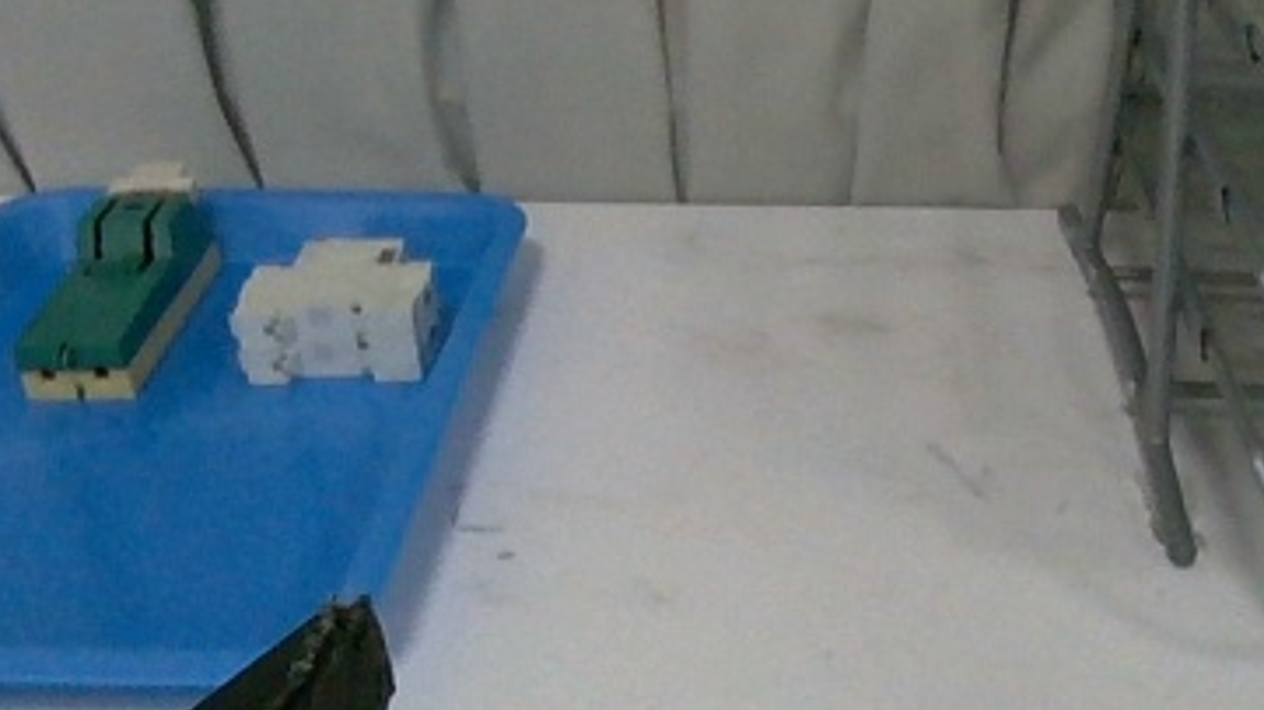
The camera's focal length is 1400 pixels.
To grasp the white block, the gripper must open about 84 mm.
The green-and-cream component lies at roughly 611 mm from the camera.
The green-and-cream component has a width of 57 mm.
